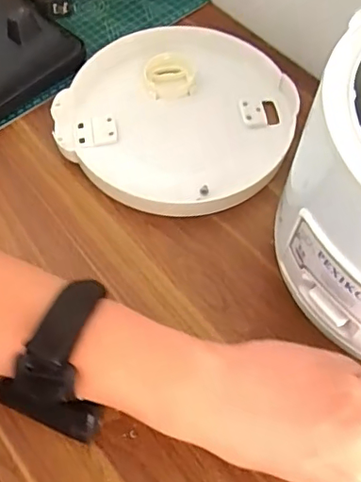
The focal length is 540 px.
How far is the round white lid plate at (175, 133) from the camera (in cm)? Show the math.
Opposite edges: (50, 114), (298, 114)
Physical size ≈ 22.9 cm
Size in the image = 298 - 50 = 248 px
Depth = focal length * physical size / size in the image = 540 * 22.9 / 248 = 49.9 cm
